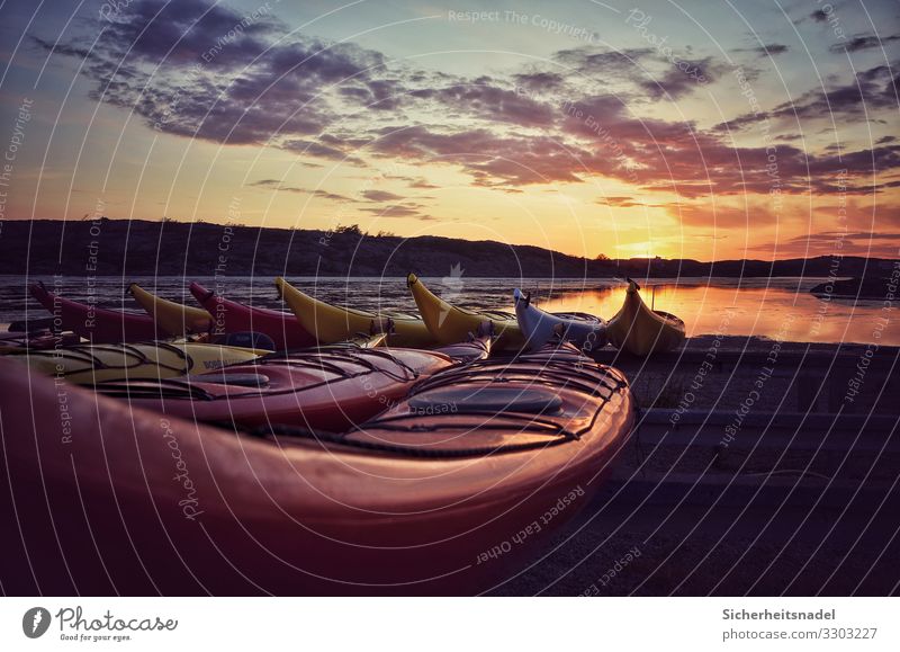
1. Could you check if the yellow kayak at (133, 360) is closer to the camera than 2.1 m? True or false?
False.
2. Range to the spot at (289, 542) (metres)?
2.559 m.
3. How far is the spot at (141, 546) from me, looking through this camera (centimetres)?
245.0 cm.
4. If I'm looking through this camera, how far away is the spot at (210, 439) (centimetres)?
245.0 cm.
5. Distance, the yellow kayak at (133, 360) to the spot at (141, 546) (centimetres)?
209.6 cm.
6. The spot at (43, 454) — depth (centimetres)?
236.3 cm.
